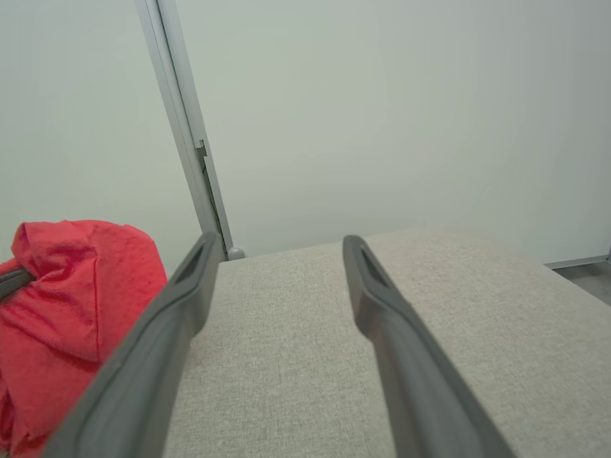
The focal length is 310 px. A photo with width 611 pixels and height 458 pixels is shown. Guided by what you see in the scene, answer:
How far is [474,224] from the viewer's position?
0.749 meters

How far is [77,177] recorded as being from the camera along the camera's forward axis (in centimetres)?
61.7

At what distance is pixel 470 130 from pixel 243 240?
0.542 m

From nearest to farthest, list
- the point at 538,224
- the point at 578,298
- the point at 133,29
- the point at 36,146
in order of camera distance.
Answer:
1. the point at 578,298
2. the point at 133,29
3. the point at 36,146
4. the point at 538,224

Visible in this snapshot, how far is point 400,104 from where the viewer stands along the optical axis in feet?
2.052

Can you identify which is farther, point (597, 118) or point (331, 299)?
point (597, 118)

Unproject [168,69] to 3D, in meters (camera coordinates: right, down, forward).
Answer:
(-0.258, -0.303, 0.564)

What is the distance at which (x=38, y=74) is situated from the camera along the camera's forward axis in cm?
53.5

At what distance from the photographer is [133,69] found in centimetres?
55.4

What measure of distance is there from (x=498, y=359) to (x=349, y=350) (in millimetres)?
112

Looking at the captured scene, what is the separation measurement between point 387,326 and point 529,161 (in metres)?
0.797

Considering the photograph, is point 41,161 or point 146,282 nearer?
point 146,282

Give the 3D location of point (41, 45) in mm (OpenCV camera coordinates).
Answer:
(-486, -339, 519)

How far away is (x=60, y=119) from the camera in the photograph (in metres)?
0.570

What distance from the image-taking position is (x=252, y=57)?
0.567 meters

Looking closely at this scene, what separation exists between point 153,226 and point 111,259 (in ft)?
1.618

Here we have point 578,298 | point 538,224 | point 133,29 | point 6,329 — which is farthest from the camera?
point 538,224

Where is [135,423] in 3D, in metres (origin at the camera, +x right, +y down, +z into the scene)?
(-0.029, 0.033, 0.051)

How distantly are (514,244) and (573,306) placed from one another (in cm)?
56.1

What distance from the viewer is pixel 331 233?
0.729 metres

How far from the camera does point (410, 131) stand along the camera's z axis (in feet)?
2.131

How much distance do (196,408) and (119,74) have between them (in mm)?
602

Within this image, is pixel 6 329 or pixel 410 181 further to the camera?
pixel 410 181
